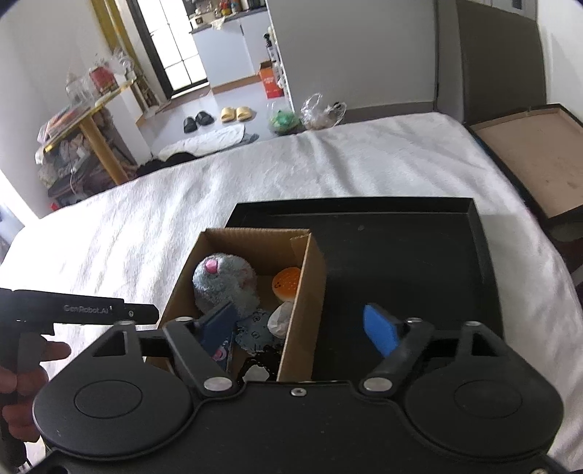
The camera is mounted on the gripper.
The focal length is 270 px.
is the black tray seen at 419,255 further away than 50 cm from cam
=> No
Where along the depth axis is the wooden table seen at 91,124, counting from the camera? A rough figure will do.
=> 83 cm
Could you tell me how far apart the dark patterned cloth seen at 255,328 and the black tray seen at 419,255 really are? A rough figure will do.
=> 24 cm
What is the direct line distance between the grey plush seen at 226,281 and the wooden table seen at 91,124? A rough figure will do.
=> 112 cm
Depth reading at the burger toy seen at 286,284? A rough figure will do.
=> 32 cm
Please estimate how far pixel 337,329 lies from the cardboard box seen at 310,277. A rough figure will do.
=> 9 cm
